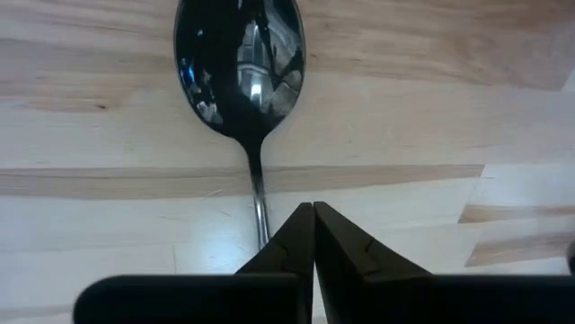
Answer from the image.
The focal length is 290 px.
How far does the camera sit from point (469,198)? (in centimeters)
18.3
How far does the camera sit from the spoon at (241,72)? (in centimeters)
10.5
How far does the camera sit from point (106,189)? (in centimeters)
12.8
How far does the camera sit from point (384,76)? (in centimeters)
13.0
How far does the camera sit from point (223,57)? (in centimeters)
10.2
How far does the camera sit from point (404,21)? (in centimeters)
11.9
